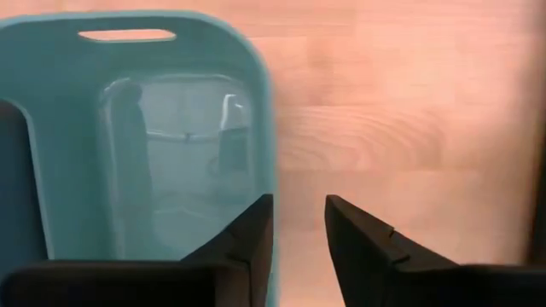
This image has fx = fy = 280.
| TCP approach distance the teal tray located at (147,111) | 10.6cm |
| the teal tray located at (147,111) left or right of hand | left |
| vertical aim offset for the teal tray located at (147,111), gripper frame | 1.5cm up |
